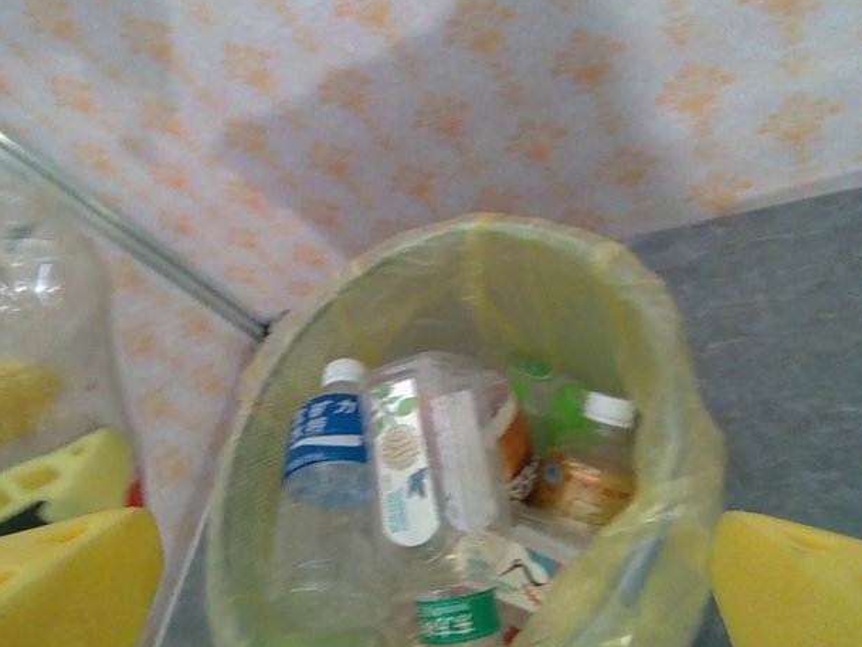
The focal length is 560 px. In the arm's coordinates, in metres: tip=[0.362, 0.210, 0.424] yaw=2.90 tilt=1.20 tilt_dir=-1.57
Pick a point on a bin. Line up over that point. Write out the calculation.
Bin: at (665, 376)
Spot straight below the gripper: (639, 642)
Offset right in the picture ≈ 0.032 m
Offset up in the picture ≈ 0.088 m
Picture right, in the arm's axes = (cos(yaw), sin(yaw)) = (cos(2.90), sin(2.90)) = (-0.971, 0.239)
Picture up, in the arm's axes = (-sin(yaw), cos(yaw)) = (-0.239, -0.971)
Move = offset right × picture right + offset up × picture up = 0.032 × (-0.971, 0.239) + 0.088 × (-0.239, -0.971) = (-0.052, -0.078) m
New position = tip + move = (0.362, 0.210) + (-0.052, -0.078) = (0.310, 0.132) m
Distance to move = √((-0.052)² + (-0.078)²) = 0.094 m
Already lined up (within 0.02 m)? 0.094 ≥ 0.02, so no
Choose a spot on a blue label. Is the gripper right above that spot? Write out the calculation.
Blue label: at (325, 446)
Spot straight below the gripper: (639, 642)
Offset right in the picture ≈ -0.151 m
Offset up in the picture ≈ 0.111 m
Picture right, in the arm's axes = (cos(yaw), sin(yaw)) = (cos(2.90), sin(2.90)) = (-0.971, 0.239)
Picture up, in the arm's axes = (-sin(yaw), cos(yaw)) = (-0.239, -0.971)
Move = offset right × picture right + offset up × picture up = -0.151 × (-0.971, 0.239) + 0.111 × (-0.239, -0.971) = (0.120, -0.144) m
New position = tip + move = (0.362, 0.210) + (0.120, -0.144) = (0.482, 0.066) m
Distance to move = √(0.120² + (-0.144)²) = 0.187 m
Lined up (within 0.02 m)? 0.187 ≥ 0.02, so no
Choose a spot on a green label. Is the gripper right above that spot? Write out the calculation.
Green label: at (458, 616)
Spot straight below the gripper: (639, 642)
Offset right in the picture ≈ -0.089 m
Offset up in the picture ≈ 0.024 m
Picture right, in the arm's axes = (cos(yaw), sin(yaw)) = (cos(2.90), sin(2.90)) = (-0.971, 0.239)
Picture up, in the arm's axes = (-sin(yaw), cos(yaw)) = (-0.239, -0.971)
Move = offset right × picture right + offset up × picture up = -0.089 × (-0.971, 0.239) + 0.024 × (-0.239, -0.971) = (0.081, -0.045) m
New position = tip + move = (0.362, 0.210) + (0.081, -0.045) = (0.443, 0.165) m
Distance to move = √(0.081² + (-0.045)²) = 0.093 m
Lined up (within 0.02 m)? 0.093 ≥ 0.02, so no
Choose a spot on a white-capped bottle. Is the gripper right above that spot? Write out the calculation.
White-capped bottle: at (315, 552)
Spot straight below the gripper: (639, 642)
Offset right in the picture ≈ -0.154 m
Offset up in the picture ≈ 0.055 m
Picture right, in the arm's axes = (cos(yaw), sin(yaw)) = (cos(2.90), sin(2.90)) = (-0.971, 0.239)
Picture up, in the arm's axes = (-sin(yaw), cos(yaw)) = (-0.239, -0.971)
Move = offset right × picture right + offset up × picture up = -0.154 × (-0.971, 0.239) + 0.055 × (-0.239, -0.971) = (0.136, -0.090) m
New position = tip + move = (0.362, 0.210) + (0.136, -0.090) = (0.498, 0.120) m
Distance to move = √(0.136² + (-0.090)²) = 0.163 m
Lined up (within 0.02 m)? 0.163 ≥ 0.02, so no
